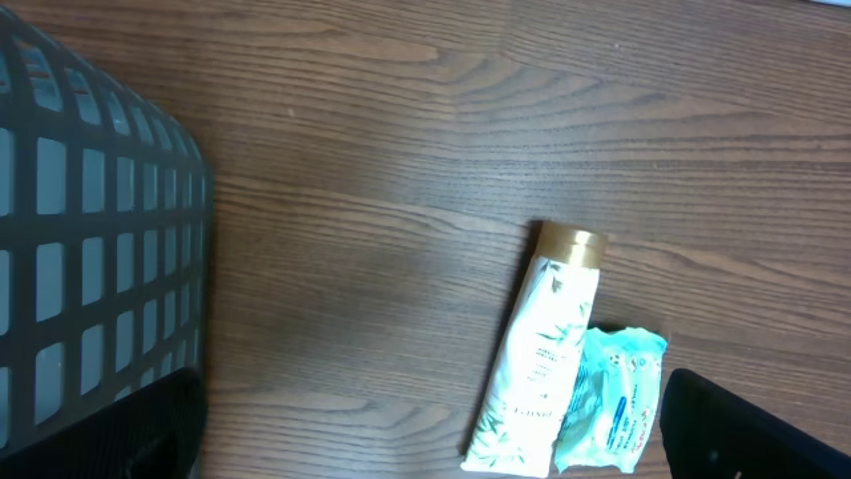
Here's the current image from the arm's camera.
Q1. Would the mint-green packet remain out ahead of the end effector after it moves 20 cm forward?
A1. no

Q2. lateral delta fingertips to the mint-green packet
(Unit: cm) Positive means right.
A2. 14

Q3. Looking at the wrist camera feed, what's the up/down separation between the mint-green packet and the gripper's pointing line? (Unit: cm) Positive means up.
A3. -20

